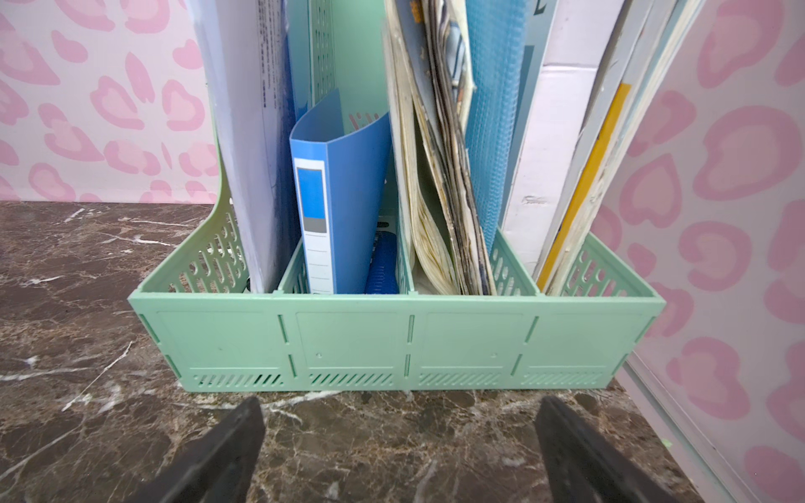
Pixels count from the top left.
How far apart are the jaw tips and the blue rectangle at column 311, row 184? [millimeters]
111 mm

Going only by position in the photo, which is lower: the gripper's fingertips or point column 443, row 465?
point column 443, row 465

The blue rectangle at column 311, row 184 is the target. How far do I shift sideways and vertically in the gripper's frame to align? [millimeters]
left: 48 mm / up: 51 mm

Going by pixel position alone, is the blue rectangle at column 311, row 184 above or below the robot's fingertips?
above

